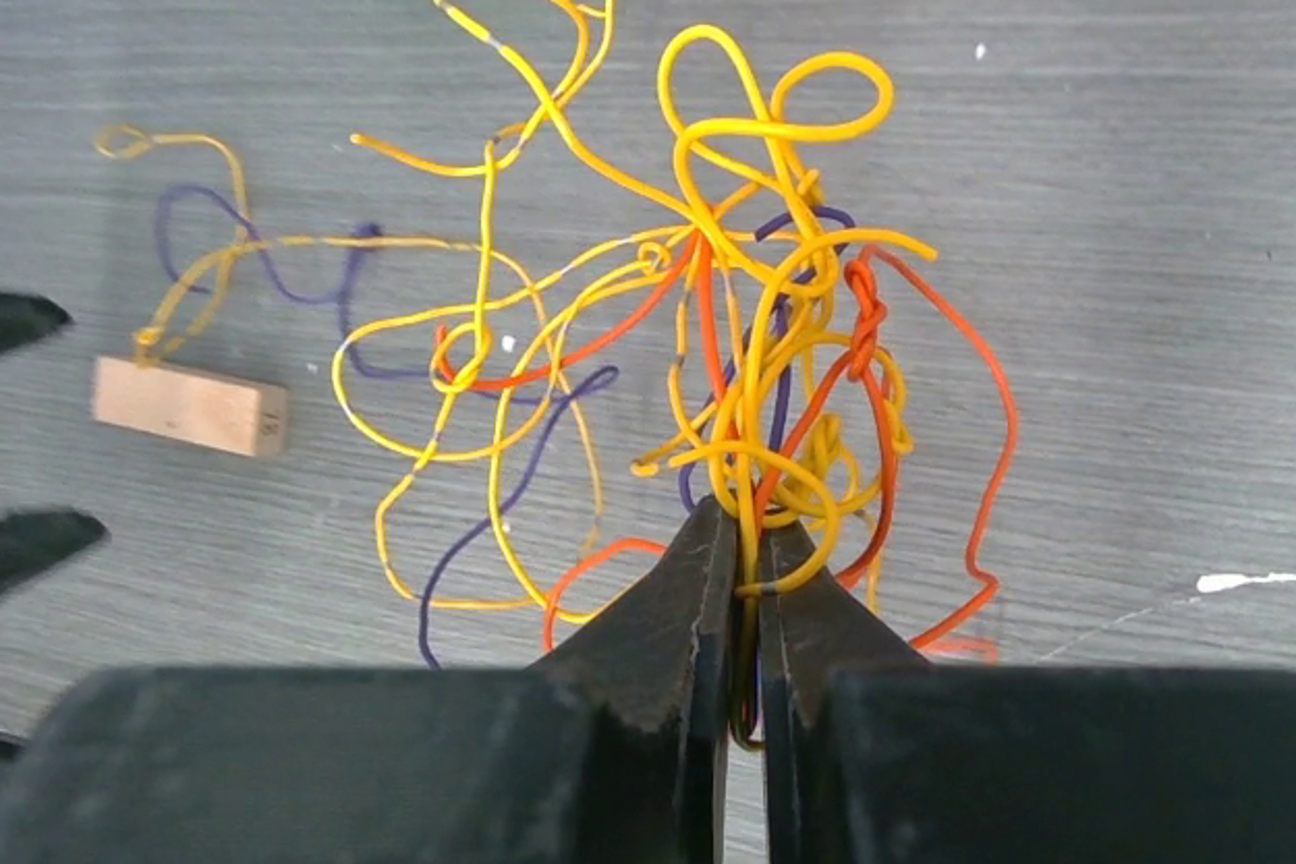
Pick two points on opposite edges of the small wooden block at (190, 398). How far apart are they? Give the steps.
Real size ≈ 2.6 cm
Endpoints: (182, 441), (195, 372)
Size in the image = sqrt((195 - 182)^2 + (441 - 372)^2) = 70 px
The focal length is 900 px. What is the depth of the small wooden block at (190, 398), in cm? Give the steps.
Depth = focal length * real size / size in the image = 900 * 2.6 / 70 = 33.4 cm
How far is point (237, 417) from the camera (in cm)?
31.5
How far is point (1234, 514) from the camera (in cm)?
24.4
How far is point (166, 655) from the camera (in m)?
0.348
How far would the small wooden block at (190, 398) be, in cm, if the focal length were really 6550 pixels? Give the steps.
Depth = focal length * real size / size in the image = 6550 * 2.6 / 70 = 243.3 cm
